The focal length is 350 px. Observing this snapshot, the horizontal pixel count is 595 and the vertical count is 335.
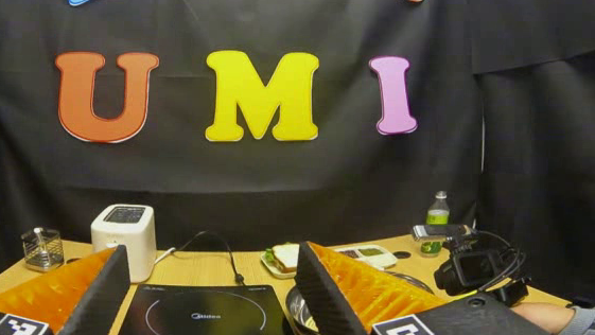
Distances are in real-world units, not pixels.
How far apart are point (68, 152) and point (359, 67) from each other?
3.321 feet

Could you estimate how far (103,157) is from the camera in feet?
2.877

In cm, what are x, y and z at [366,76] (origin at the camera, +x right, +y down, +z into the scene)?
(25.5, -35.2, 115.2)

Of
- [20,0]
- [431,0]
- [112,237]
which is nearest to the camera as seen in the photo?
[112,237]

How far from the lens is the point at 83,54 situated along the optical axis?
2.662 feet

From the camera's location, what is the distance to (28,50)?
28.83 inches

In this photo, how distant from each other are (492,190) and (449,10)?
86.9cm

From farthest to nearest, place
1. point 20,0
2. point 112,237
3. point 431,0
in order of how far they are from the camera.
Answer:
point 431,0 → point 20,0 → point 112,237

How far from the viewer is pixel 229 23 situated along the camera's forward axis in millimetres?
961

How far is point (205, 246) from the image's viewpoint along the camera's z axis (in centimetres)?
101.0

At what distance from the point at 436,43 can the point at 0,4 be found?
5.364 feet

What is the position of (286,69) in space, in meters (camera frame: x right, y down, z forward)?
(-0.028, -0.353, 1.041)

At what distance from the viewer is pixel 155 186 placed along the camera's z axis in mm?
941

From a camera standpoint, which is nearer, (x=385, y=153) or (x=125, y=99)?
(x=125, y=99)

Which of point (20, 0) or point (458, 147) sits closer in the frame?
point (20, 0)

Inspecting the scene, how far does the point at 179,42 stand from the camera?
0.916 m

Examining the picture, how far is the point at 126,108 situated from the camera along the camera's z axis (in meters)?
0.886

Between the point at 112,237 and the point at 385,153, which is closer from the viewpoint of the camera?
the point at 112,237

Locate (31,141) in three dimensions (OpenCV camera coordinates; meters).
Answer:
(-0.780, -0.051, 0.780)

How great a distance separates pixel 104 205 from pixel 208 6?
78.1cm

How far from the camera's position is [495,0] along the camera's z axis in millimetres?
1074

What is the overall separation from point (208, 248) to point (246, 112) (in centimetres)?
49.8

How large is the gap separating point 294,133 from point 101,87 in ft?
2.045
